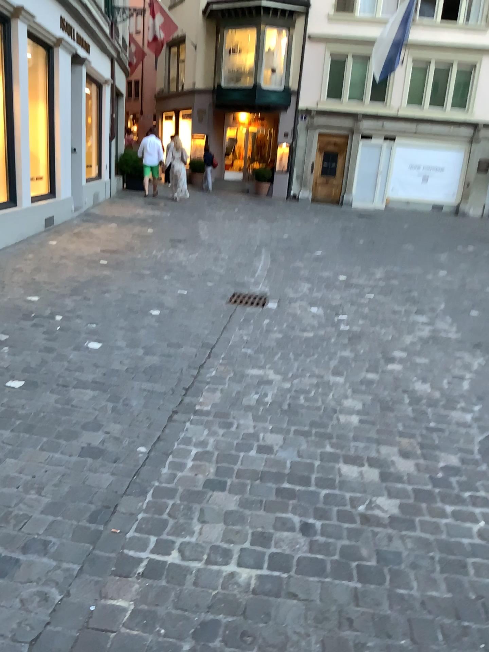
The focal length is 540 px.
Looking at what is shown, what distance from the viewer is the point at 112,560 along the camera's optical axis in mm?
1794

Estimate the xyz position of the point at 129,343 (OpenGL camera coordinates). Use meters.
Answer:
(-0.79, -0.17, -3.75)

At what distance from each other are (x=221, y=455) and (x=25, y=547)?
0.94 metres

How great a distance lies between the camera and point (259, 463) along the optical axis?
8.01 ft

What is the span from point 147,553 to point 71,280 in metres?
3.36

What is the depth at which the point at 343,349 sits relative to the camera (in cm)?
388

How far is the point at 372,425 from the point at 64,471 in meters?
1.52

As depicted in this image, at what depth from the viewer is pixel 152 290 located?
4.77 meters

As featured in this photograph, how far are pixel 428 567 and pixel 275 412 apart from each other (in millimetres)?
1225

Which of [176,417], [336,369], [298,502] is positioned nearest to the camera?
[298,502]

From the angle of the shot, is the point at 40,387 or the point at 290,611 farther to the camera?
the point at 40,387

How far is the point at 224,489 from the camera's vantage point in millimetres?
2240

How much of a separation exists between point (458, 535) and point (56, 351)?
253 centimetres

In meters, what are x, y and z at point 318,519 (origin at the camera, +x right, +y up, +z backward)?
(0.28, -0.76, -2.07)

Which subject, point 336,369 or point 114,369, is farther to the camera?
point 336,369

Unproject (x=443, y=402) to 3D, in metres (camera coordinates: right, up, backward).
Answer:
(1.10, -0.46, -2.99)

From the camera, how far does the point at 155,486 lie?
222 centimetres

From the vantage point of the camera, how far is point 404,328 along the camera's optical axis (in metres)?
4.15

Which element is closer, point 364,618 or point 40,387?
point 364,618

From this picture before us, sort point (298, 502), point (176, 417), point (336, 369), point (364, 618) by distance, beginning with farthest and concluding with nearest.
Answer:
point (336, 369)
point (176, 417)
point (298, 502)
point (364, 618)

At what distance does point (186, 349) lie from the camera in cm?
379

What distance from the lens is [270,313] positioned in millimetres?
4633

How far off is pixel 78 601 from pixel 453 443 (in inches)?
71.5
